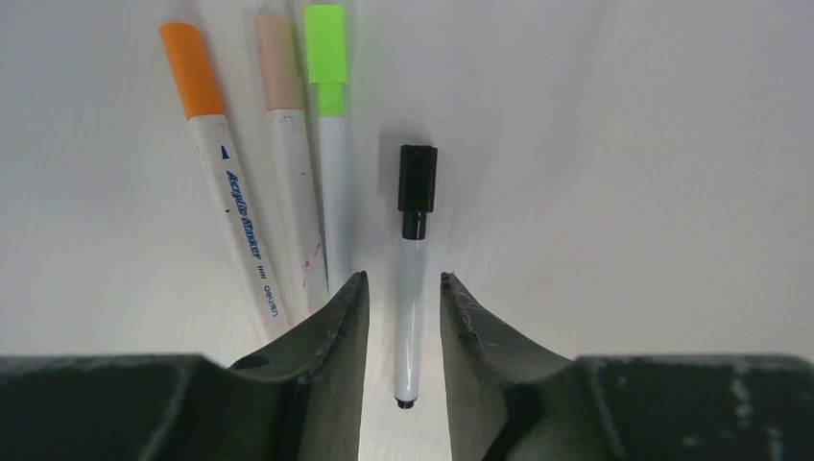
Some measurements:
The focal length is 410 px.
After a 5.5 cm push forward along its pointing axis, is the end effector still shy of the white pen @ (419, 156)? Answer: no
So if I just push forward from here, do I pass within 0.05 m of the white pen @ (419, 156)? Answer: yes
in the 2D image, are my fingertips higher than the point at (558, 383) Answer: yes
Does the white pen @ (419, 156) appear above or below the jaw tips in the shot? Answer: above
